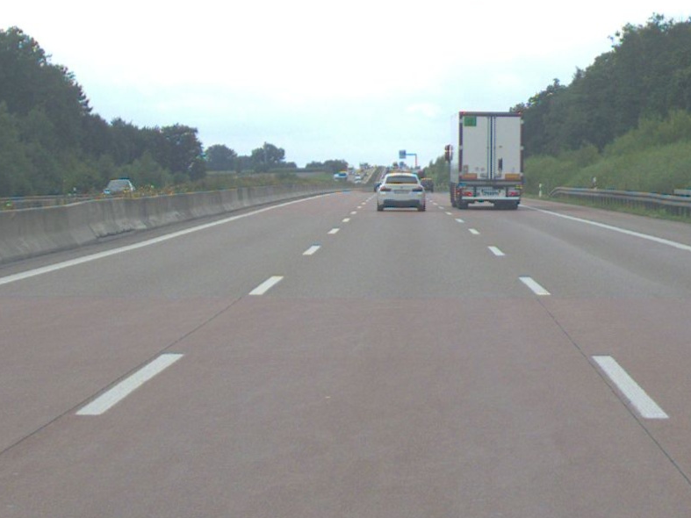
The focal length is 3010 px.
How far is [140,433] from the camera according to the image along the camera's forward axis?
17396 millimetres

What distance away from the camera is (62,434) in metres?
17.2

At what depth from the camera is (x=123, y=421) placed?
18.2 m

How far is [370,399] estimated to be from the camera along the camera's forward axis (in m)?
19.9

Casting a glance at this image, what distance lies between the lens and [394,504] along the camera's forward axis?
13778 mm

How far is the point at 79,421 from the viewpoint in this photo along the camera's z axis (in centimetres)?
1813

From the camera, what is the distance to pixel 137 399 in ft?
65.0

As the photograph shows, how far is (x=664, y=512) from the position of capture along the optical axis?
1350cm
